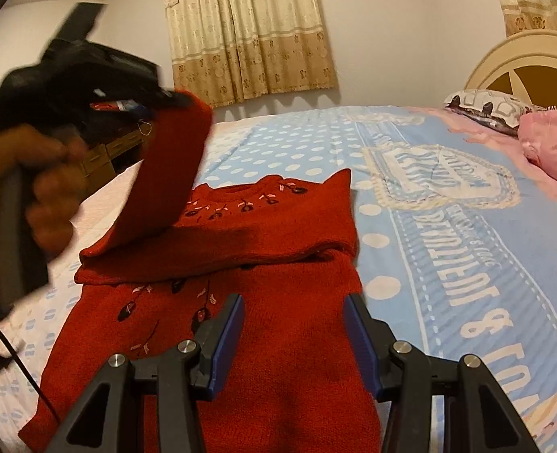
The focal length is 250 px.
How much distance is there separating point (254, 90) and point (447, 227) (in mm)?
2098

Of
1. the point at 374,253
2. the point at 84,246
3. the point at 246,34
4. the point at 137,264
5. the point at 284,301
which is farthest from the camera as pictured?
the point at 246,34

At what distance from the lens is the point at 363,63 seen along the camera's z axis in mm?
1667

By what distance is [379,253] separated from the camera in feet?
0.762

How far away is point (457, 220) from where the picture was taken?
244 millimetres

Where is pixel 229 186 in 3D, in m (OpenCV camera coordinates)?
(-0.088, -0.072, 0.433)

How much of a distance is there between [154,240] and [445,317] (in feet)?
1.098

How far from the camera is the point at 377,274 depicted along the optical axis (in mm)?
208

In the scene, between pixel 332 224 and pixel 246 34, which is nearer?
pixel 332 224

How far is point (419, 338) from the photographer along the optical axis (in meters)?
0.140

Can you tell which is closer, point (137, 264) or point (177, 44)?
point (137, 264)

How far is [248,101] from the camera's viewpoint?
204.7 cm

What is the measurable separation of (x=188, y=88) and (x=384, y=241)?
239.0 centimetres

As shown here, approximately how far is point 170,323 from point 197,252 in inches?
3.48

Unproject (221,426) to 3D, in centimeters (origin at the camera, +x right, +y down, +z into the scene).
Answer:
(-3.9, 12.6, 11.6)

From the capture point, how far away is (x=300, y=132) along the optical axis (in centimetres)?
75.5

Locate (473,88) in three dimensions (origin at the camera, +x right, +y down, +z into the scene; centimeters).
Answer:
(121.1, -89.9, 100.1)

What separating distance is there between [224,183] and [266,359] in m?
0.382

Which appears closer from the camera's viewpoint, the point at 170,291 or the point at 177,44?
the point at 170,291

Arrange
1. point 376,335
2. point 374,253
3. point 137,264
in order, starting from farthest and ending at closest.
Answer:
point 137,264 → point 374,253 → point 376,335

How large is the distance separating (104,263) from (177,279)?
14.3 cm

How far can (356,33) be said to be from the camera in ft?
4.977

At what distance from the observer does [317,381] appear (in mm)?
133
